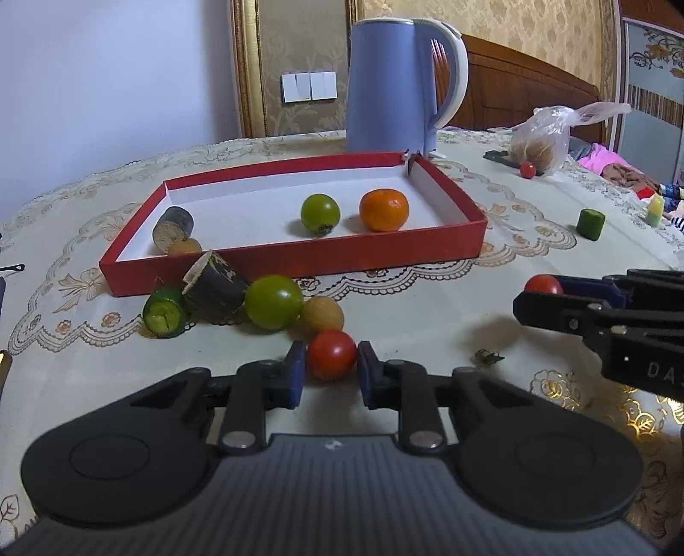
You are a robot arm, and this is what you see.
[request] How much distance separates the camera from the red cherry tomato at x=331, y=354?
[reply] 0.146 m
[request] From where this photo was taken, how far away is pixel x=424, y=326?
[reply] 0.193 m
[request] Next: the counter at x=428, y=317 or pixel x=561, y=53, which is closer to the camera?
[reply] The counter at x=428, y=317
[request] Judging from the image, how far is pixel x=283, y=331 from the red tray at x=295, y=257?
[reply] 0.055 m
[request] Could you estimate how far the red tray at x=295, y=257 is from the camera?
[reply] 0.222 m
